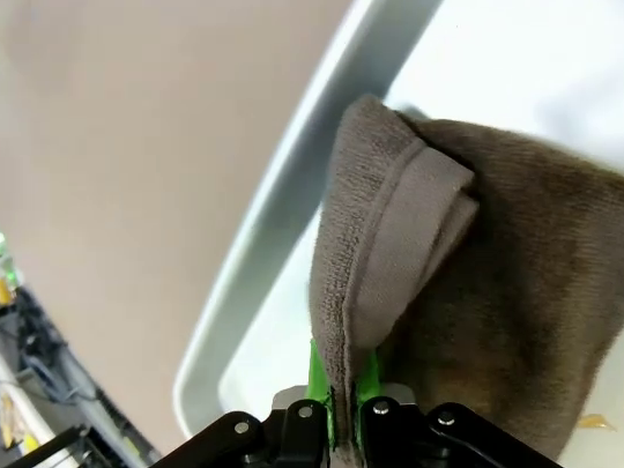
point (440, 37) depth from viewpoint: 0.131 m
point (188, 227) distance from viewpoint: 0.222 m
farther from viewpoint point (413, 162) vs point (273, 277): point (273, 277)
shallower of point (599, 459) and point (411, 162): point (411, 162)
